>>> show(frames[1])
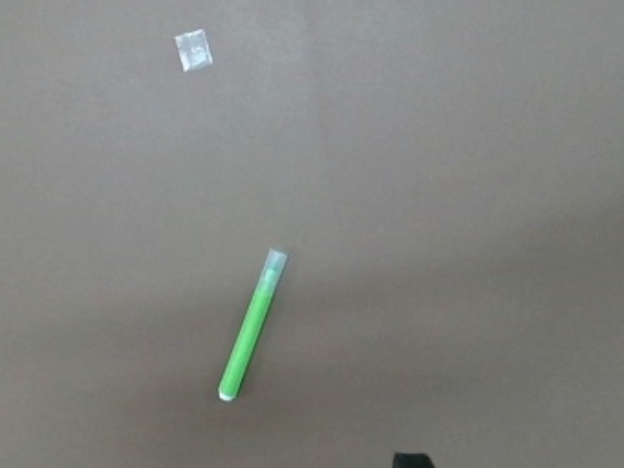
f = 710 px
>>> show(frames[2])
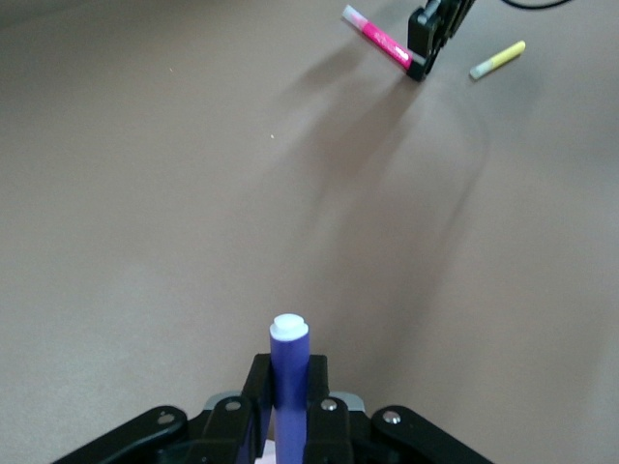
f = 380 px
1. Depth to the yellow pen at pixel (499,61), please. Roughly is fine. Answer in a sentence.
In this image, the depth of the yellow pen at pixel (499,61) is roughly 506 mm.
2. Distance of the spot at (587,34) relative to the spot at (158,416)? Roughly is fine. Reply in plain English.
Straight-line distance, the spot at (158,416) to the spot at (587,34): 784 mm.
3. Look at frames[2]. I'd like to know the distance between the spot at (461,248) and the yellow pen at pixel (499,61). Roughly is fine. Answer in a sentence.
A string stretched from the spot at (461,248) to the yellow pen at pixel (499,61) would measure 296 mm.
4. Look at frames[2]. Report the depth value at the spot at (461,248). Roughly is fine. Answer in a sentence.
The distance between the lens and the spot at (461,248) is 387 mm.
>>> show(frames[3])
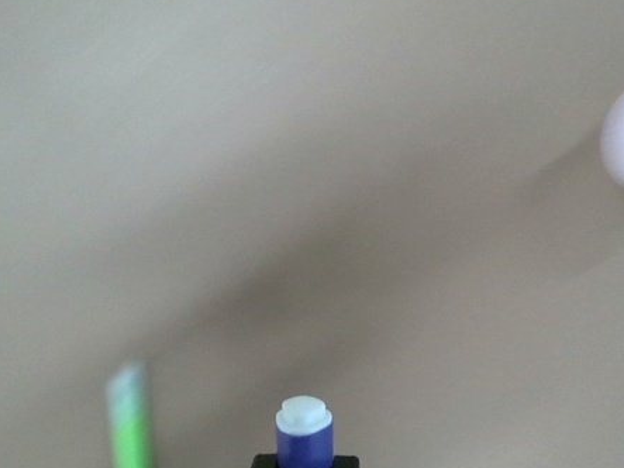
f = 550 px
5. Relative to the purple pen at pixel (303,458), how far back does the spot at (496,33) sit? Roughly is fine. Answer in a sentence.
Along the optical axis, the spot at (496,33) is offset behind the purple pen at pixel (303,458) by 209 mm.
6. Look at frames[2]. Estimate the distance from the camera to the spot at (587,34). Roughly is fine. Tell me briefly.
The depth of the spot at (587,34) is 596 mm.
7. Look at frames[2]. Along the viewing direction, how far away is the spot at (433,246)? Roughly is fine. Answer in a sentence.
As far as I can tell, the spot at (433,246) is 380 mm from the camera.
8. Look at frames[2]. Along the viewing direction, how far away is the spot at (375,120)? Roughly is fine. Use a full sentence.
The distance from the camera to the spot at (375,120) comes out to 422 mm.
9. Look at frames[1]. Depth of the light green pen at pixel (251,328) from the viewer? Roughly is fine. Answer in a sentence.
The camera sees the light green pen at pixel (251,328) at a depth of 569 mm.
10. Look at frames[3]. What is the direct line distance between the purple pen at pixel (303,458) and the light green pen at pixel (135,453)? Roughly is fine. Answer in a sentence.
From the purple pen at pixel (303,458) to the light green pen at pixel (135,453) it is 268 mm.
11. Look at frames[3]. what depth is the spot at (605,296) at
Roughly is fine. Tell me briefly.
The spot at (605,296) is at a depth of 405 mm.
